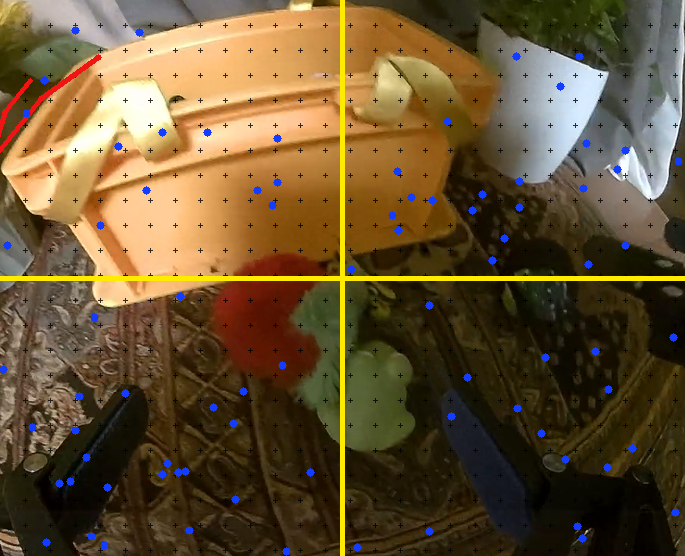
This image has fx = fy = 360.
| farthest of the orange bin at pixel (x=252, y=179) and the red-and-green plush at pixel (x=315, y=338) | the orange bin |
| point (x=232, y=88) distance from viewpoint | 288mm |
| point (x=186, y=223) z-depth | 209mm |
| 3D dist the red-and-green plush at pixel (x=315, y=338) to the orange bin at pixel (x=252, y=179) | 99mm |
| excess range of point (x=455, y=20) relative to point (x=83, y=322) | 142mm |
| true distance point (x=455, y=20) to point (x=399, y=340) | 412mm |
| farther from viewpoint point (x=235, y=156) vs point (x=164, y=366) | point (x=164, y=366) |
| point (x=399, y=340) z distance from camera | 235mm |
